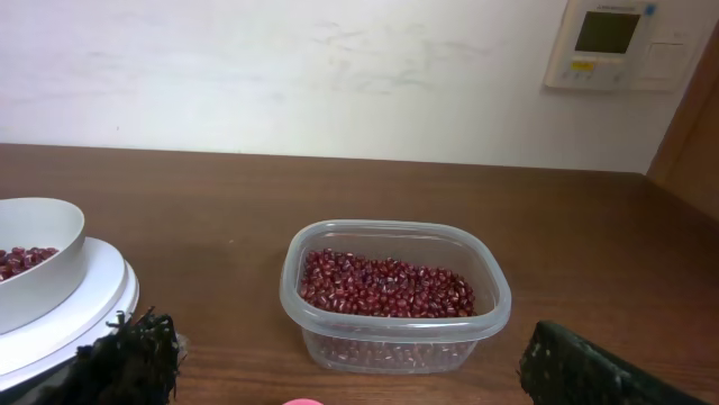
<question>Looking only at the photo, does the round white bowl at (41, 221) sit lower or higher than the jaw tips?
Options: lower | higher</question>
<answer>higher</answer>
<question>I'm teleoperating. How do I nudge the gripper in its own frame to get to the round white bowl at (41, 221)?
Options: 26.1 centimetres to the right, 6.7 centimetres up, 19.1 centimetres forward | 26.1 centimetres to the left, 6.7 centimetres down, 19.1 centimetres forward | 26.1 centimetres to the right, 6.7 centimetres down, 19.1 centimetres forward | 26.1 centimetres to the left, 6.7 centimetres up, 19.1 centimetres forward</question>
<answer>26.1 centimetres to the left, 6.7 centimetres down, 19.1 centimetres forward</answer>
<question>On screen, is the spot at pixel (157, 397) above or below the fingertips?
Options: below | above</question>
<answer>below</answer>
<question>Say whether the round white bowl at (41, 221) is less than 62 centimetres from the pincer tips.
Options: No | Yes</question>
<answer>Yes</answer>
